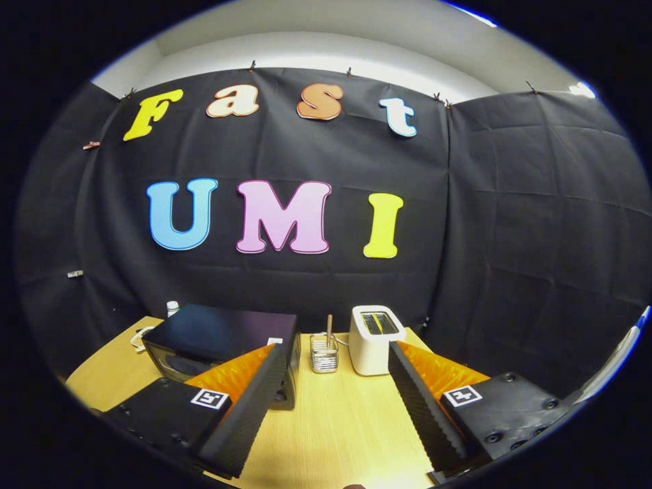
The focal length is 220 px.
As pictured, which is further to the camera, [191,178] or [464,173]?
[464,173]

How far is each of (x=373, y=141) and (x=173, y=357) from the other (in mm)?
1174

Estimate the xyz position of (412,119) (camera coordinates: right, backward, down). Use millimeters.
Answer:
(465, -984, -808)

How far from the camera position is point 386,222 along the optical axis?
99.5 centimetres

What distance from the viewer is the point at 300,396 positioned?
16.28 inches

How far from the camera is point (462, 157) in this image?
928 mm

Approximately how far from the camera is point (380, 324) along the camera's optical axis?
0.555 metres

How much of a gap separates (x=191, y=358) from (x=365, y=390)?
16.21 inches

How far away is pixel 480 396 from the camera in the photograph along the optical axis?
49mm

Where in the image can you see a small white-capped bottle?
(172, 308)

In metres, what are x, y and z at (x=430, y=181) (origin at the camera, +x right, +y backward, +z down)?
(0.544, -1.036, -0.385)

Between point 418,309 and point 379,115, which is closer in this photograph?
point 379,115

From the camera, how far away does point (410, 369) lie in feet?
0.309

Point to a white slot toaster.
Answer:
[374,338]

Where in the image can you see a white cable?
(139,338)

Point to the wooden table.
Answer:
(341, 413)

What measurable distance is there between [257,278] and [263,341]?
1.699 ft

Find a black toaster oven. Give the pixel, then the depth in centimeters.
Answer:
(217, 339), 37.9 centimeters

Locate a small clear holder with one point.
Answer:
(324,353)

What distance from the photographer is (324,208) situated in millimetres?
928

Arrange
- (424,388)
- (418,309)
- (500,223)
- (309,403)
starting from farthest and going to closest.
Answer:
(418,309)
(500,223)
(309,403)
(424,388)

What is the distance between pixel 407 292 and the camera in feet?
3.456

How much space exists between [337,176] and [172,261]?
0.837 meters
